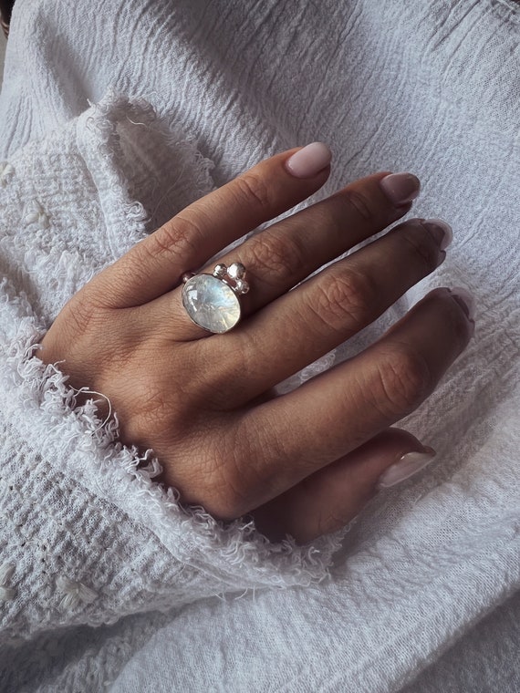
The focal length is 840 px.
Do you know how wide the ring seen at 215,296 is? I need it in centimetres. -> Looks like 1.9 cm.
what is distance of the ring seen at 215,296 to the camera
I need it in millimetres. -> About 242 mm from the camera.
